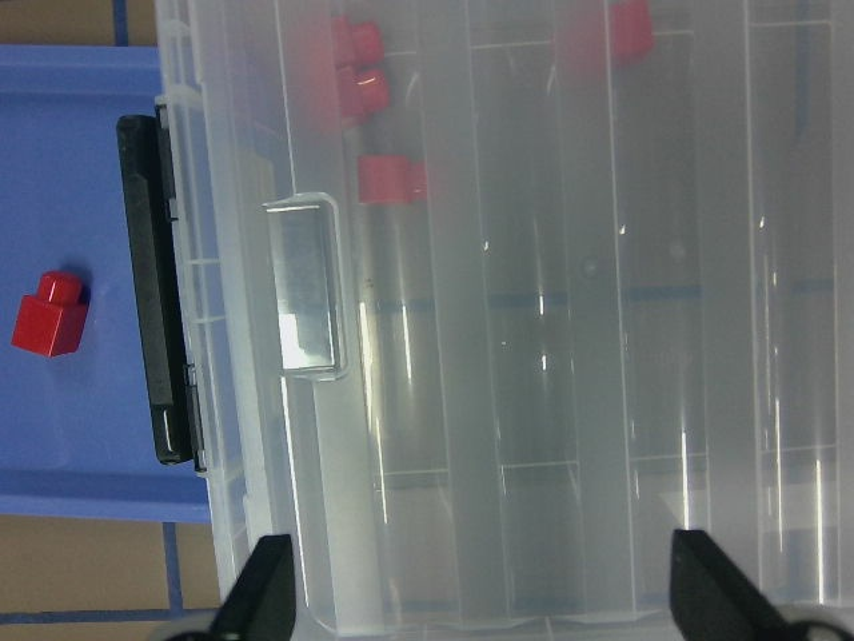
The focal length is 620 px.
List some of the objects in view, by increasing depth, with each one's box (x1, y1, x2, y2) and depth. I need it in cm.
1. red toy block: [12, 271, 88, 357]; 43.2 cm
2. blue plastic tray: [0, 47, 209, 521]; 47.1 cm

